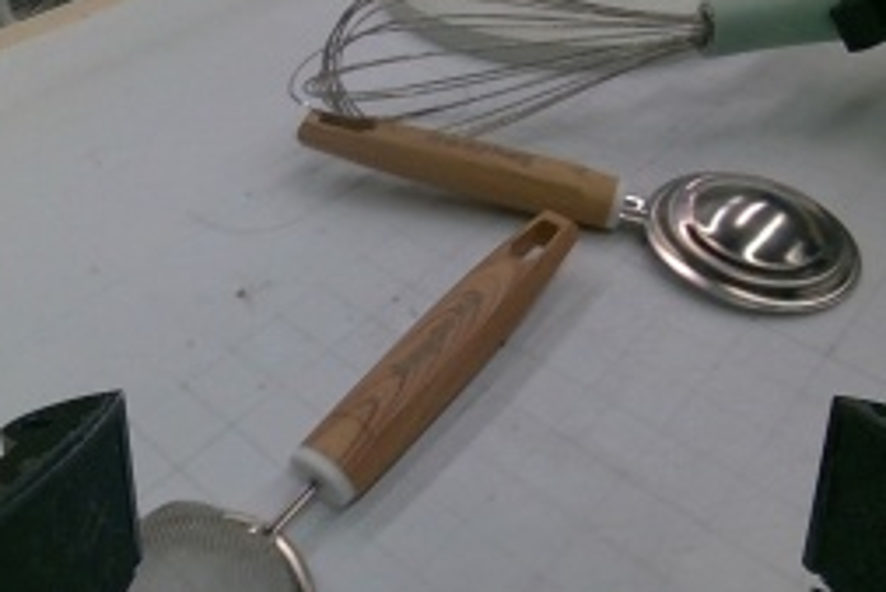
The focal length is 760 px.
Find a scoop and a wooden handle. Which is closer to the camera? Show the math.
Scoop: pixel (754, 243), depth ≈ 25.9 cm
Wooden handle: pixel (376, 422), depth ≈ 19.8 cm
Compare the depths: 19.8 < 25.9
Answer: wooden handle
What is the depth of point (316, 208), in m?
0.291
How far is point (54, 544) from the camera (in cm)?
7.5
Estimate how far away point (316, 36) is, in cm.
38.8
